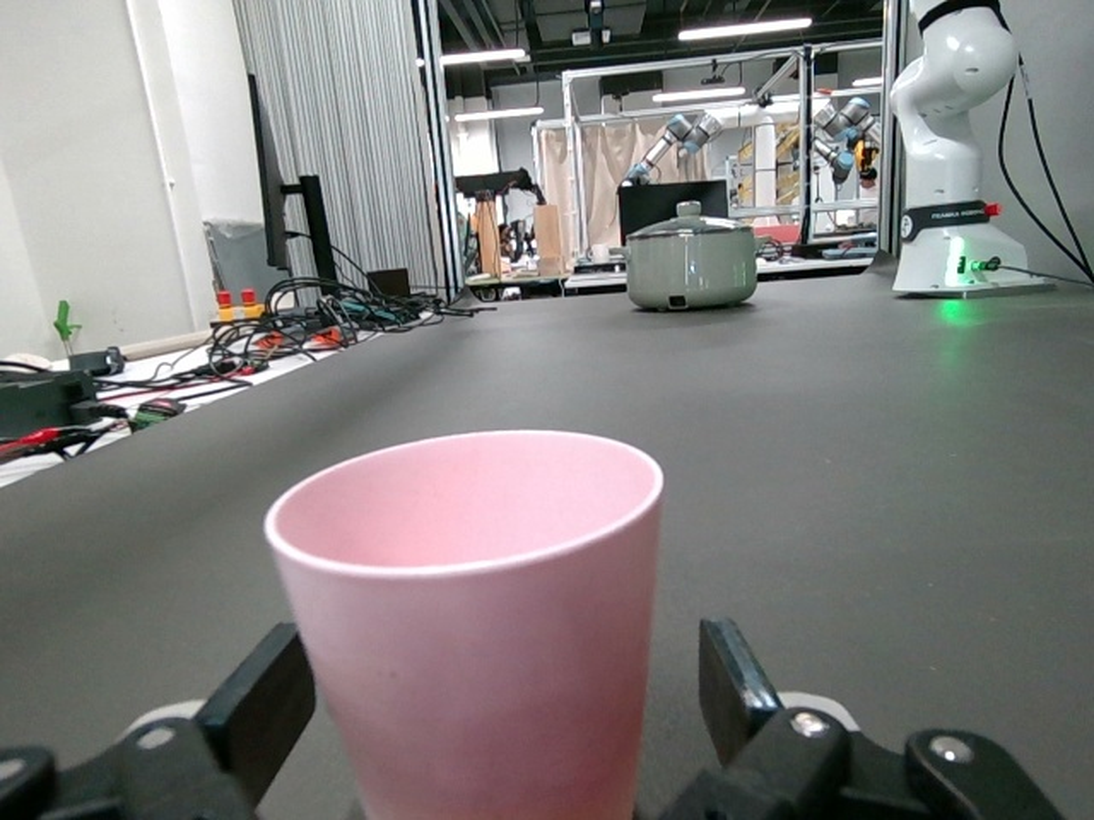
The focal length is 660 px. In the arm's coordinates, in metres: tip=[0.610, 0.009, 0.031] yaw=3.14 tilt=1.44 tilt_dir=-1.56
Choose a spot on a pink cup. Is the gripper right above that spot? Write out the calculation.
Pink cup: pixel (469, 576)
Going straight down, the gripper lands at: (510, 667)
Error right in the image ≈ 0.003 m
Error up in the image ≈ -0.060 m (measured in the arm's xy plane; from this camera angle, the point appears above the landing spot)
Image right, in the arm's axes = (cos(yaw), sin(yaw)) = (cos(3.14), sin(3.14)) = (-1.000, 0.002)
Image up, in the arm's axes = (-sin(yaw), cos(yaw)) = (-0.002, -1.000)
Move = error right × image right + error up × image up = 0.003 × (-1.000, 0.002) + (-0.060) × (-0.002, -1.000) = (-0.003, 0.060) m
Goal = tip + move = (0.610, 0.009) + (-0.003, 0.060) = (0.607, 0.069) m
Distance to move = √((-0.003)² + 0.060²) = 0.060 m
Lined up (within 0.02 m)? 0.060 ≥ 0.02, so no
